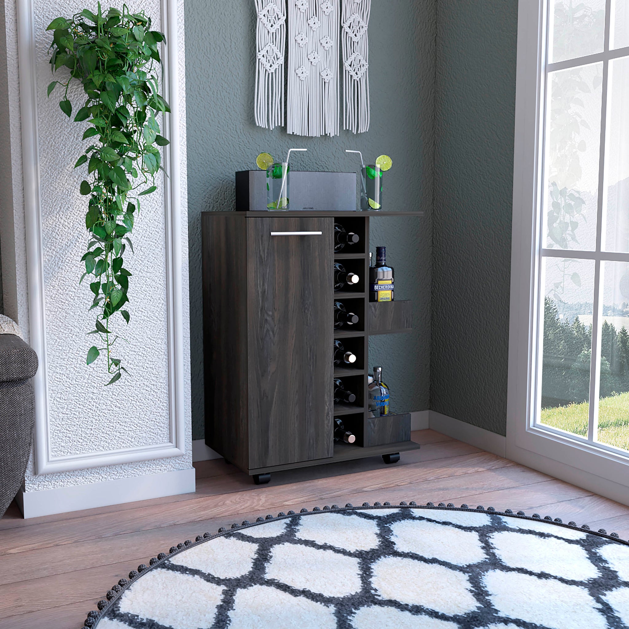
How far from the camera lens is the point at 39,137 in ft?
7.29

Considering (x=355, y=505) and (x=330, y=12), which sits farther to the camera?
(x=330, y=12)

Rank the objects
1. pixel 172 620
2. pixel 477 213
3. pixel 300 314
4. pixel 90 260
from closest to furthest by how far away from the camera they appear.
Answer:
pixel 172 620
pixel 90 260
pixel 300 314
pixel 477 213

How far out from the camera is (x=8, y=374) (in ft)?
6.59

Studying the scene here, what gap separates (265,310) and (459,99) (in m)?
1.39

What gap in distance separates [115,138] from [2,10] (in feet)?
1.83

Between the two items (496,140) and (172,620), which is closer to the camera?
(172,620)

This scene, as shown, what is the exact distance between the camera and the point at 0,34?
221cm

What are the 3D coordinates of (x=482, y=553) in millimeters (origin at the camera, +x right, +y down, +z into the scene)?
(482, 685, 2016)

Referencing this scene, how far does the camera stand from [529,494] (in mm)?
2525

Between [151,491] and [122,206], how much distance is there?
1.01 m

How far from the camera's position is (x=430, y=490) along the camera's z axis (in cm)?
255

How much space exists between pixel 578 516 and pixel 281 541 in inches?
39.2

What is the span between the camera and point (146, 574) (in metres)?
1.90

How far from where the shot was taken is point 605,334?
2.48 m

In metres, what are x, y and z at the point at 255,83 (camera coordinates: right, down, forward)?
(-0.24, -0.93, 2.83)

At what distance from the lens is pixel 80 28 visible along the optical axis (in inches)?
87.3

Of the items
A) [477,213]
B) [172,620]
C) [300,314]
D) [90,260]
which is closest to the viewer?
[172,620]

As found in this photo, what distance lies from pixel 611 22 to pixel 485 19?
25.7 inches

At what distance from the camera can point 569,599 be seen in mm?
1764

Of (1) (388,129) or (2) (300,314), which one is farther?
(1) (388,129)

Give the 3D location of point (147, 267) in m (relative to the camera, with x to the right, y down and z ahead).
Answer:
(-0.57, -0.16, 2.42)

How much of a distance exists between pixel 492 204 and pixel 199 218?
1.22m
